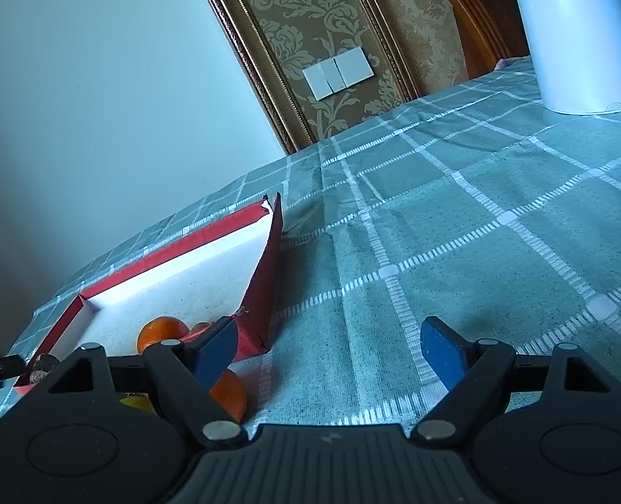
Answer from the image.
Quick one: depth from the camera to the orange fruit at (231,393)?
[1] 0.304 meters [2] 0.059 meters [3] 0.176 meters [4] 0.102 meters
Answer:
3
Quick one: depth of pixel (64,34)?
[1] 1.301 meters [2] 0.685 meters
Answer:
2
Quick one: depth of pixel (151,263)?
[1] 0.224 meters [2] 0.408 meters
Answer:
2
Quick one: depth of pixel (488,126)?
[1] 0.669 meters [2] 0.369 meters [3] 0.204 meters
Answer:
2
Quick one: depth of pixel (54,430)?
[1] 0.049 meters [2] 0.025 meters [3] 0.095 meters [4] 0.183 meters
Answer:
1
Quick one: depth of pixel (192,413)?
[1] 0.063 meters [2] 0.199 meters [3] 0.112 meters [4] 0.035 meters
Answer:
1
